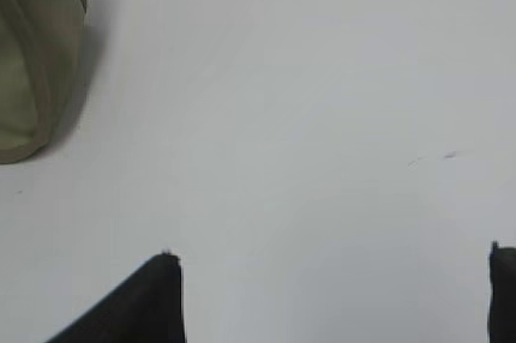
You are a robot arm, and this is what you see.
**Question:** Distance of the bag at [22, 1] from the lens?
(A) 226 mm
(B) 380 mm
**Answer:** B

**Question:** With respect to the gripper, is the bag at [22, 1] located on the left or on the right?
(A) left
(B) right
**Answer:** A

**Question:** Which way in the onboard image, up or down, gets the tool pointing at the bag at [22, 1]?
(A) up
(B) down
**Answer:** A

